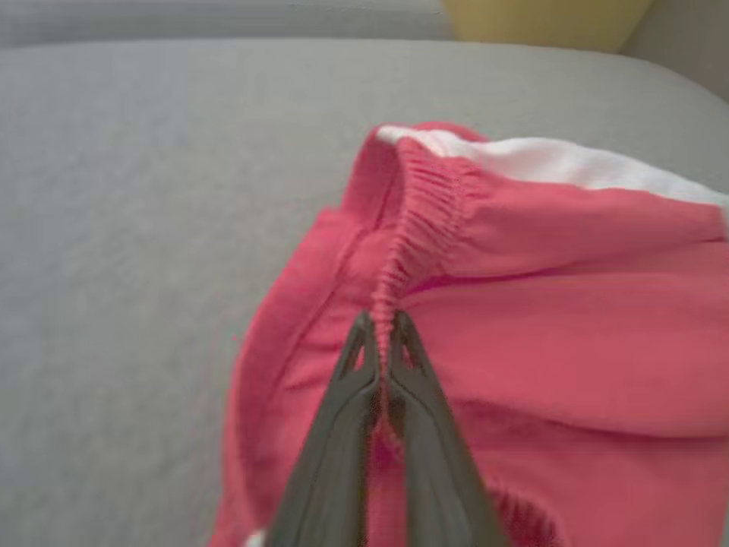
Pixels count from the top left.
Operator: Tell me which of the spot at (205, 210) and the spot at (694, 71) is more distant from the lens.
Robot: The spot at (694, 71).
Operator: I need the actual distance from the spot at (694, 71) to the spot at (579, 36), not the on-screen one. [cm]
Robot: 19.3cm.
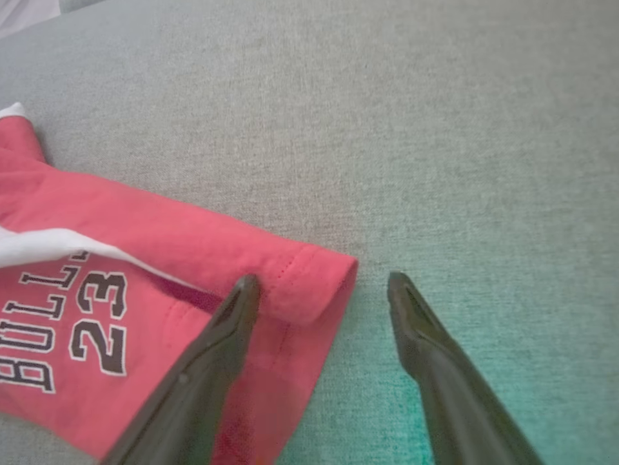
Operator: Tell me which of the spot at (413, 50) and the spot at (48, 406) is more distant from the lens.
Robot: The spot at (413, 50).
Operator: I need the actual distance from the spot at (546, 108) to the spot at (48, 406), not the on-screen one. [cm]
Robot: 23.7cm.
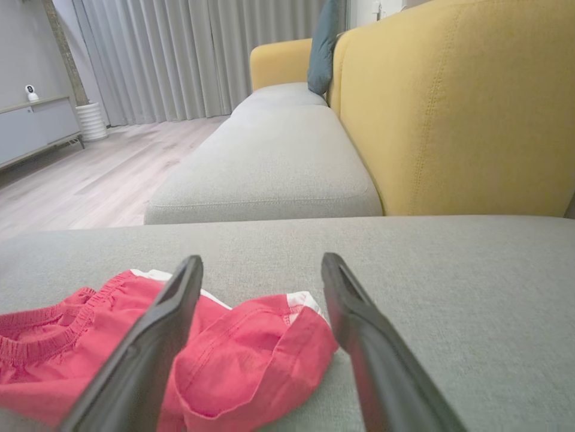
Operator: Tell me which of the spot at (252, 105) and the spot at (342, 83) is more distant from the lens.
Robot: The spot at (252, 105).
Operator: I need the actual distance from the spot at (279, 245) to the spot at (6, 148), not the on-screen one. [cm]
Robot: 269.2cm.
